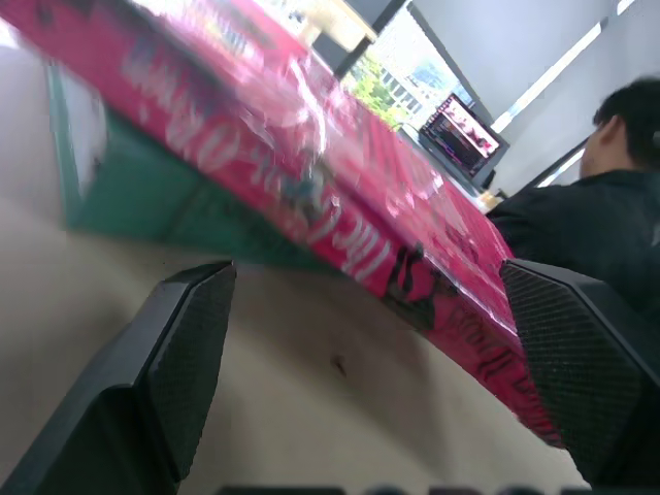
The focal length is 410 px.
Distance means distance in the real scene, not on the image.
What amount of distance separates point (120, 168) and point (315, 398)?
3.65 inches

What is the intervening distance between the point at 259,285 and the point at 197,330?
0.263 ft

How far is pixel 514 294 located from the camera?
99 mm

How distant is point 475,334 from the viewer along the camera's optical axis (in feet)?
0.459

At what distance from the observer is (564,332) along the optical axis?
0.076m

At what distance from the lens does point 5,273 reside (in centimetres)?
9.3

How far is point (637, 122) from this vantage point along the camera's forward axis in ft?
2.938

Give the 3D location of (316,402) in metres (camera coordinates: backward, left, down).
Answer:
(-0.136, 0.005, 0.051)

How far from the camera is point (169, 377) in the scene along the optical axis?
64 millimetres

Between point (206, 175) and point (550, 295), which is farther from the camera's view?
point (206, 175)

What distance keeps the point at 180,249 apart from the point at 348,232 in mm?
59

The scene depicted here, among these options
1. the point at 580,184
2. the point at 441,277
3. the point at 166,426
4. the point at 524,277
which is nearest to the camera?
the point at 166,426

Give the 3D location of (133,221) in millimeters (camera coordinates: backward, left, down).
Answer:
(-123, 60, -9)

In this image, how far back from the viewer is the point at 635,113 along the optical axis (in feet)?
2.945

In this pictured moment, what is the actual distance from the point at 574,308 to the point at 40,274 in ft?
0.388

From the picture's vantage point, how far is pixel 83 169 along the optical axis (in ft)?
0.372

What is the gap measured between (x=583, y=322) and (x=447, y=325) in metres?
0.070

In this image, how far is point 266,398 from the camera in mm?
122

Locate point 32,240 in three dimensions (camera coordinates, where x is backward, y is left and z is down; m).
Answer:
(-0.104, 0.077, -0.002)

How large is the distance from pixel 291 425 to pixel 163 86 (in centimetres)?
10.0

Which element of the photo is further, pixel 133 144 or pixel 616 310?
pixel 133 144

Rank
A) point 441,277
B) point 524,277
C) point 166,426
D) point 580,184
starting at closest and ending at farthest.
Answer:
point 166,426, point 524,277, point 441,277, point 580,184

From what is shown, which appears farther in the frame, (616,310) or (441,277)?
(441,277)
